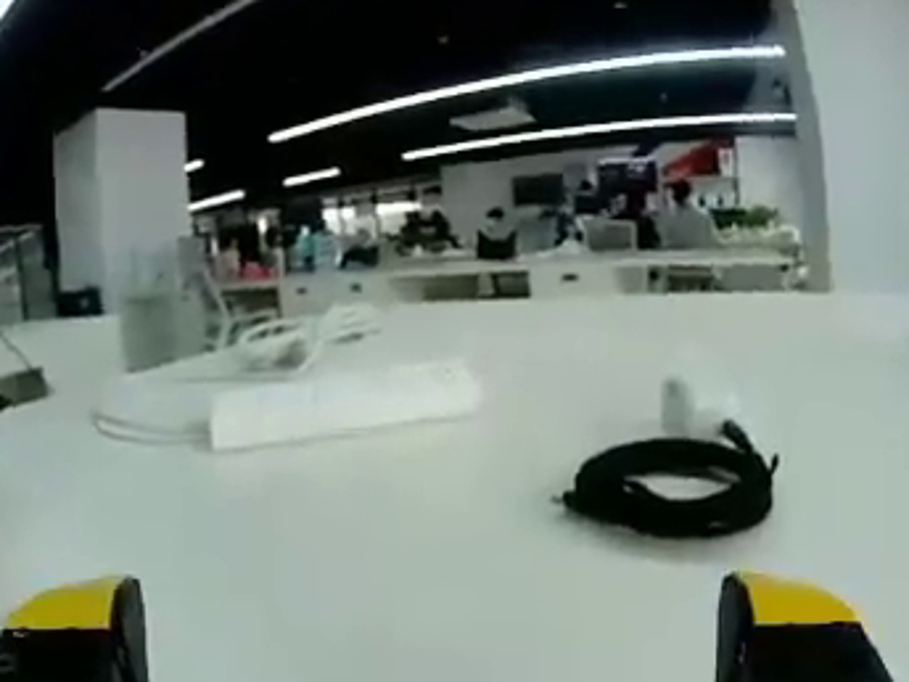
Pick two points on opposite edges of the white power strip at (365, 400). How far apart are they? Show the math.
Actual span: about 20.7 cm
Edge pixels: (210, 421), (480, 386)
Apparent span = sqrt((480 - 210)^2 + (421 - 386)^2) = 272 px
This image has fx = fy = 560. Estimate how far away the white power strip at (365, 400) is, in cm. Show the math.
Distance = focal length * actual span / apparent span = 560 * 20.7 / 272 = 42.6 cm
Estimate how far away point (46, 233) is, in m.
4.44
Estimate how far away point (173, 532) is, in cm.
26.4
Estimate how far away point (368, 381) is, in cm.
42.6
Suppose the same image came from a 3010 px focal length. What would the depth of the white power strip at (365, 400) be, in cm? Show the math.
Distance = focal length * actual span / apparent span = 3010 * 20.7 / 272 = 229.1 cm
